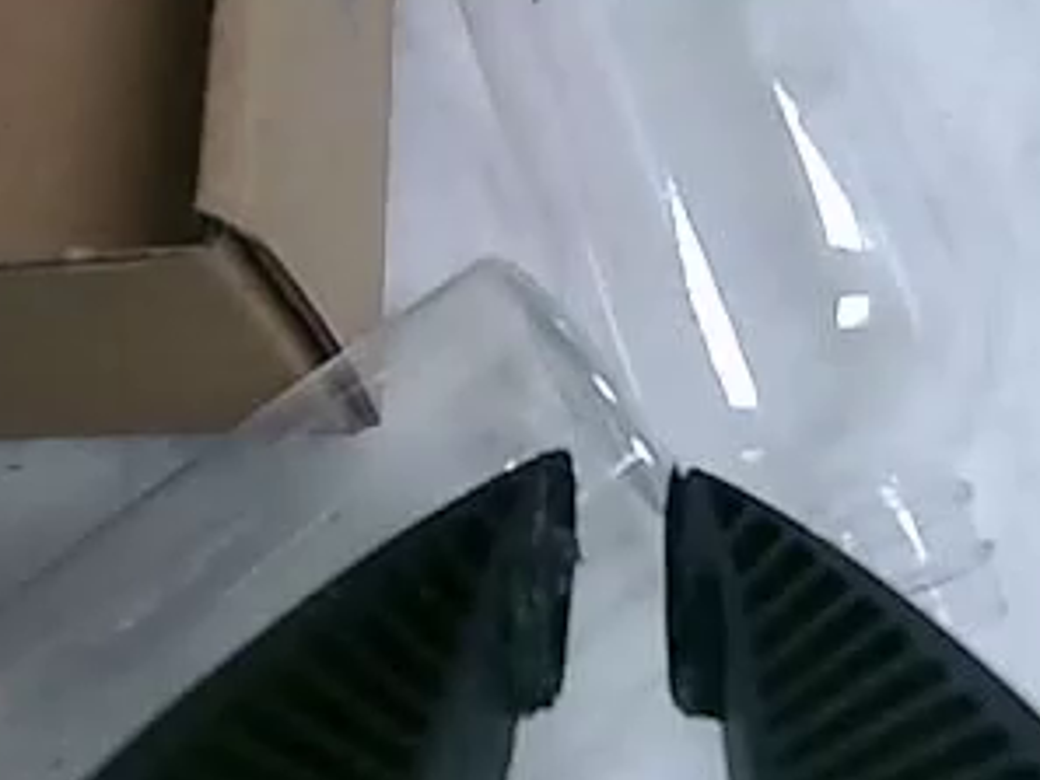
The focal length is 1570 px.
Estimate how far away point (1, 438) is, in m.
0.183
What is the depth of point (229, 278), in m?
0.142
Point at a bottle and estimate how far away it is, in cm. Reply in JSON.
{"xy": [702, 120], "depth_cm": 19.1}
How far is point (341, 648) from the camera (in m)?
0.113
